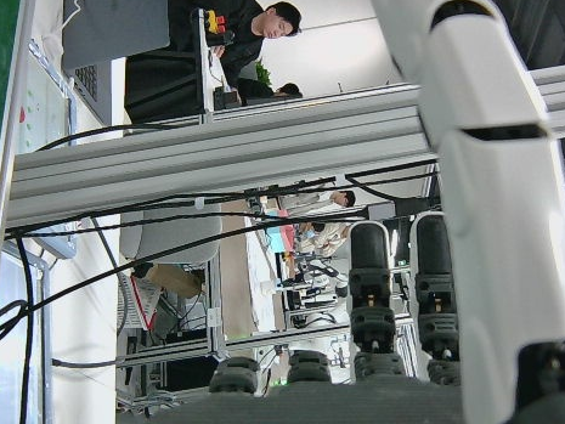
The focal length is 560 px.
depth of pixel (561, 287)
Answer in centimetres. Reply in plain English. The distance between the lens and pixel (561, 287) is 12.2 cm.
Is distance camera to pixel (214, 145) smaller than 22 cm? nope
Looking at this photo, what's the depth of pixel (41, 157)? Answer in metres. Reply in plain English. In camera coordinates, pixel (41, 157) has a depth of 0.538 m.
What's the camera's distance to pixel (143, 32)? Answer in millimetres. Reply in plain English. The camera sees pixel (143, 32) at a depth of 1158 mm.
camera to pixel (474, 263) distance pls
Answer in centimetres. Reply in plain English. Looking through the camera, pixel (474, 263) is about 12.6 cm away.
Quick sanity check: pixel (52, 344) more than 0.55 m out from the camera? yep
